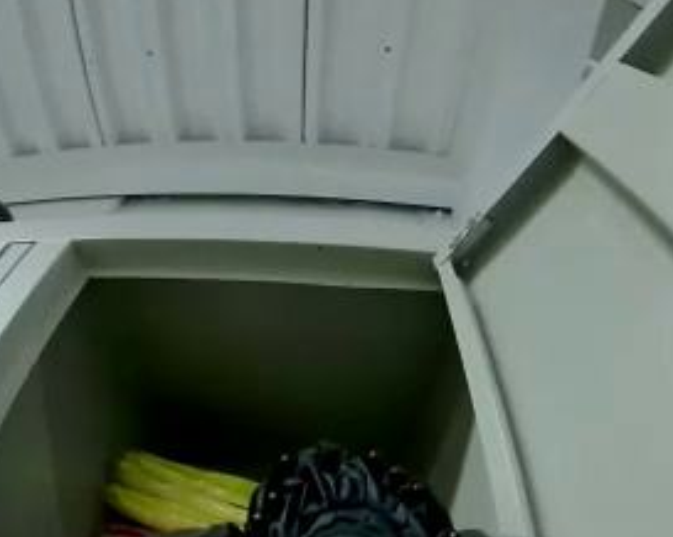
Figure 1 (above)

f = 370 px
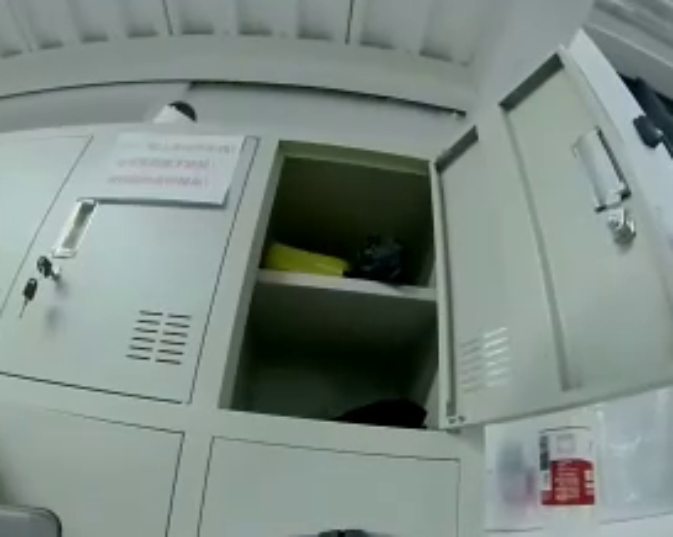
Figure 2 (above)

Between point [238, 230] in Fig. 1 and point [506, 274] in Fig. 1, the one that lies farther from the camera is point [238, 230] in Fig. 1.
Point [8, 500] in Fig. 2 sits two hundred sixty-three millimetres from the camera.
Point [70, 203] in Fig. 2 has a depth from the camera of four hundred seventy-seven millimetres.
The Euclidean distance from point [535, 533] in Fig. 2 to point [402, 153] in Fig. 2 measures five hundred forty-two millimetres.
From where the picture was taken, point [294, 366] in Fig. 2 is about seven hundred forty millimetres away.
